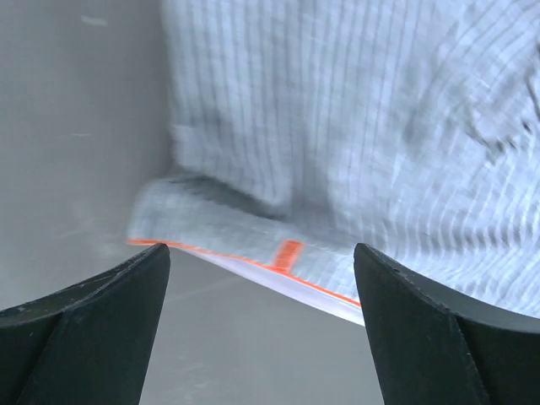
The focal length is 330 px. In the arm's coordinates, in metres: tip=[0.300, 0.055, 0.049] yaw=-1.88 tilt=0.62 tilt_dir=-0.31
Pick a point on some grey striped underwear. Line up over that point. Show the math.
Grey striped underwear: at (336, 124)
Where the gripper would land: (262, 227)
Gap right in the picture ≈ 0.037 m
Gap up in the picture ≈ 0.054 m
Picture right, in the arm's axes = (cos(yaw), sin(yaw)) = (cos(-1.88), sin(-1.88)) = (-0.304, -0.953)
Picture up, in the arm's axes = (-sin(yaw), cos(yaw)) = (0.953, -0.304)
Move = gap right × picture right + gap up × picture up = 0.037 × (-0.304, -0.953) + 0.054 × (0.953, -0.304) = (0.040, -0.052) m
Target = tip + move = (0.300, 0.055) + (0.040, -0.052) = (0.340, 0.003) m
Length of the move = √(0.040² + (-0.052)²) = 0.066 m
Lined up before the move (within 0.02 m)? 0.066 ≥ 0.02, so no
